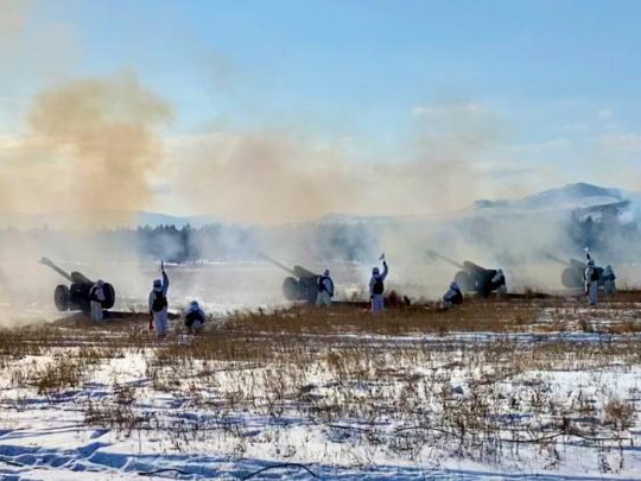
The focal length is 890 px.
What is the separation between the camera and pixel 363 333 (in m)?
26.5

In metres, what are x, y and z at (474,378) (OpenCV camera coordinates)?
(2.65, 2.38, 15.41)

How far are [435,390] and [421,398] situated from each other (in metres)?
0.83

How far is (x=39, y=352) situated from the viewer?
21.6m

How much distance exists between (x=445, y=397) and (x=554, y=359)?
5349mm

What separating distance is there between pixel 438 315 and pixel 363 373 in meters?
18.1

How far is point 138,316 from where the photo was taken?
35999 millimetres

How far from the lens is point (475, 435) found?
10.8 meters

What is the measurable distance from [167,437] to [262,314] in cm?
2401

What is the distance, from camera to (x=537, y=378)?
1503cm

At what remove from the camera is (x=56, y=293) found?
129 ft

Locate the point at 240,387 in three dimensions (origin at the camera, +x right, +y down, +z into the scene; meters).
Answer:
(-1.34, 2.46, 14.79)

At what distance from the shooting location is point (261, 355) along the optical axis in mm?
19531

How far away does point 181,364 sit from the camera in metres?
18.5

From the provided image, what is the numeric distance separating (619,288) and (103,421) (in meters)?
50.4

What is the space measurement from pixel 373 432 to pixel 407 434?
43cm

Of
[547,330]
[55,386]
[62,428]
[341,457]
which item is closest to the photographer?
[341,457]

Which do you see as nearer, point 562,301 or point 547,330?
point 547,330

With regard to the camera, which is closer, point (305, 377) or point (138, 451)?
point (138, 451)

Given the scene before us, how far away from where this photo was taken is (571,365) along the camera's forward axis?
17100mm

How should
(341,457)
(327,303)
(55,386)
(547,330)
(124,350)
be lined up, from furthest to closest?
1. (327,303)
2. (547,330)
3. (124,350)
4. (55,386)
5. (341,457)

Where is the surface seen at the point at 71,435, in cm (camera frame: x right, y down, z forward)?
(-322, 252, 1139)

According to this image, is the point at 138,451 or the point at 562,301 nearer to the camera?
the point at 138,451
